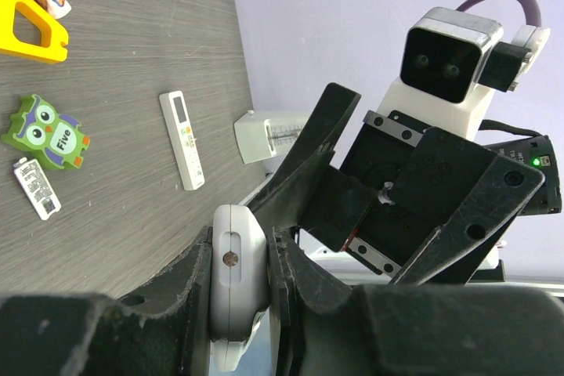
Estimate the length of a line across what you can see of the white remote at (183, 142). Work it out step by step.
Physical span ≈ 14.8 cm
Endpoints: (170, 92), (196, 188)
Apparent span = √((196 - 170)² + (188 - 92)²) = 99 px
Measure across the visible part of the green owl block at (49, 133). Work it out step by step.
Physical span ≈ 4.9 cm
Endpoints: (35, 157), (62, 114)
Apparent span = √((62 - 35)² + (157 - 114)²) = 51 px
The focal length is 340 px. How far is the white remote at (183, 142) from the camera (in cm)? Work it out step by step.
Depth = focal length × physical span / apparent span = 340 × 14.8 / 99 = 50.8 cm
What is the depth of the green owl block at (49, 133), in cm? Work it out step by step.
Depth = focal length × physical span / apparent span = 340 × 4.9 / 51 = 32.7 cm
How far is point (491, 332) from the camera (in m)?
0.03
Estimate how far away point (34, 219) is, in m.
0.32
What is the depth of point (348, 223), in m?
0.22
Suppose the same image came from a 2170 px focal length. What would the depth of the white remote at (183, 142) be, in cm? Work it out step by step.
Depth = focal length × physical span / apparent span = 2170 × 14.8 / 99 = 324.4 cm
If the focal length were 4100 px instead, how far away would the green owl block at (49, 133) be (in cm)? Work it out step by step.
Depth = focal length × physical span / apparent span = 4100 × 4.9 / 51 = 393.9 cm
